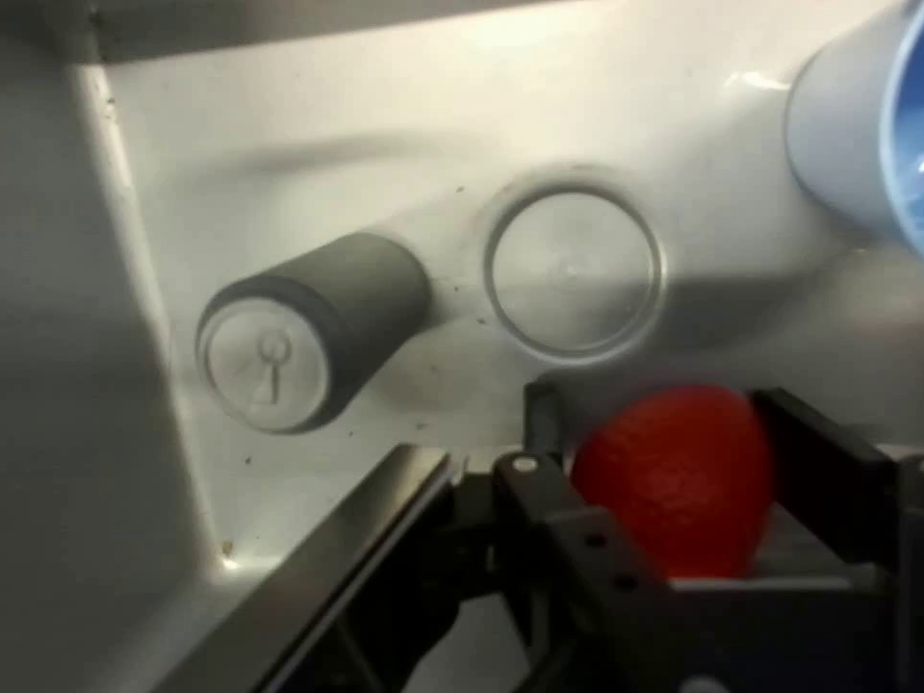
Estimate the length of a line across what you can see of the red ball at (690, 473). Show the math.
True span ≈ 3.8 cm
Opposite edges: (626, 408), (758, 541)
Span in pixels = √((758 - 626)² + (541 - 408)²) = 187 px
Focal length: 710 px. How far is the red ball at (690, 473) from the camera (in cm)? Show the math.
Depth = focal length · true span / span in pixels = 710 · 3.8 / 187 = 14.4 cm
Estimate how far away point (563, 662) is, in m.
0.083
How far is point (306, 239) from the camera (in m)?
0.172
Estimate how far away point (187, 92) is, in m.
0.166
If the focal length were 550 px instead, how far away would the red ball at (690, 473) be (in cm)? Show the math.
Depth = focal length · true span / span in pixels = 550 · 3.8 / 187 = 11.2 cm
